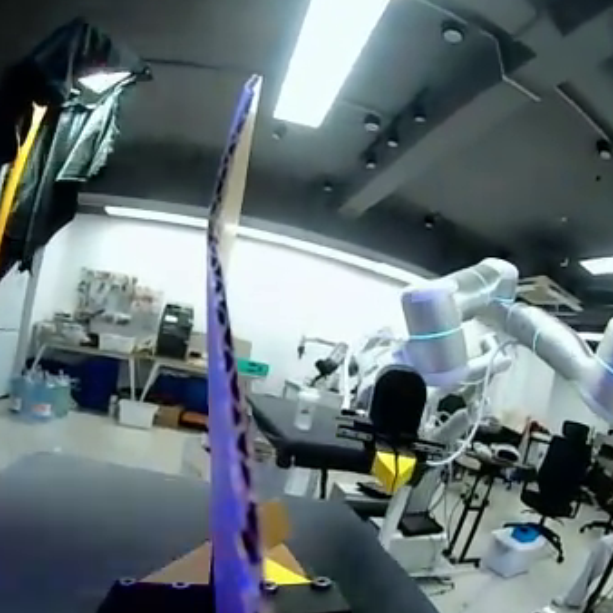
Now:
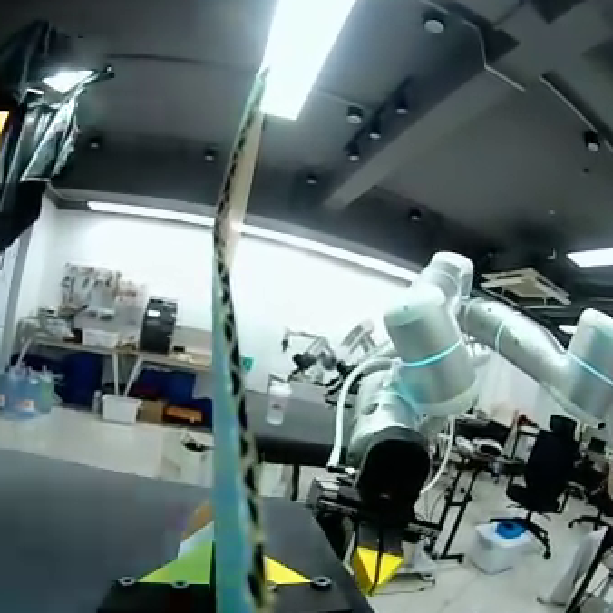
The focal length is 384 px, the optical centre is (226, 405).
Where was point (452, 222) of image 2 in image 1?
[465, 229]
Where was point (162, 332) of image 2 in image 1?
[179, 338]
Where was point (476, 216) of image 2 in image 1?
[489, 224]
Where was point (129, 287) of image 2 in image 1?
[146, 292]
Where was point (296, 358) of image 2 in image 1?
[318, 364]
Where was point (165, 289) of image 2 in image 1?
[182, 295]
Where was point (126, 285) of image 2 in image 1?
[142, 291]
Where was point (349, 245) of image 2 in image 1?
[364, 252]
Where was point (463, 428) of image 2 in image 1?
[479, 434]
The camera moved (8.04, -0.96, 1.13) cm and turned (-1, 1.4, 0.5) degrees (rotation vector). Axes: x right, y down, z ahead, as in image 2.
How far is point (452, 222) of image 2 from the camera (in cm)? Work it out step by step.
Match in image 1: (465, 229)
Lens distortion: too large to triangulate
Depth ~ 399.1 cm
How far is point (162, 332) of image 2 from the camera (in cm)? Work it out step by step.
Match in image 1: (179, 338)
Lens distortion: small
With the camera's turn undone = (179, 338) rotated by (1, -1.4, -0.5) degrees = (169, 331)
Shift in x = 169 - 162 = 7 px, too small to triangulate
Depth ~ 433.5 cm
